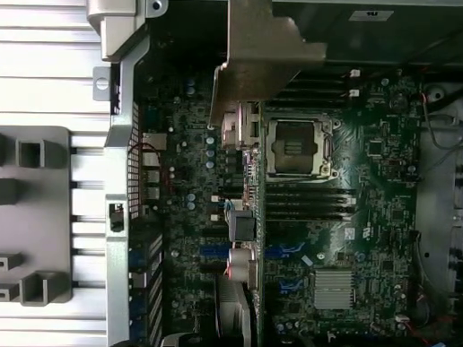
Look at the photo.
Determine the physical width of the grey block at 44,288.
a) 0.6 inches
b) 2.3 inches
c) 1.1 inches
b
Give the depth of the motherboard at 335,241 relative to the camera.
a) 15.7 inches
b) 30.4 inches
a
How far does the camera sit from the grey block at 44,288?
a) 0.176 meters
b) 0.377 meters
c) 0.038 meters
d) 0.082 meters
b
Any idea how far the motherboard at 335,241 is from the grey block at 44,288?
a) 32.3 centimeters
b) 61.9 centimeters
a
